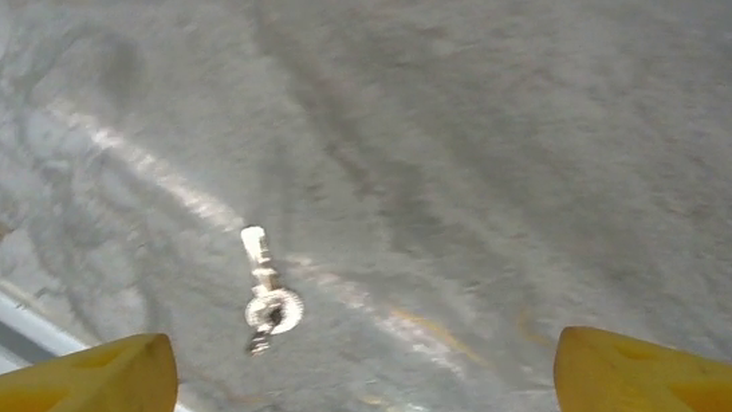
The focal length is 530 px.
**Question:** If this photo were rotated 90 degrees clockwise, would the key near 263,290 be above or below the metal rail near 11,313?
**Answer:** below

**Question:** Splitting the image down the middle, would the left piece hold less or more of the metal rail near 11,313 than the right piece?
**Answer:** more

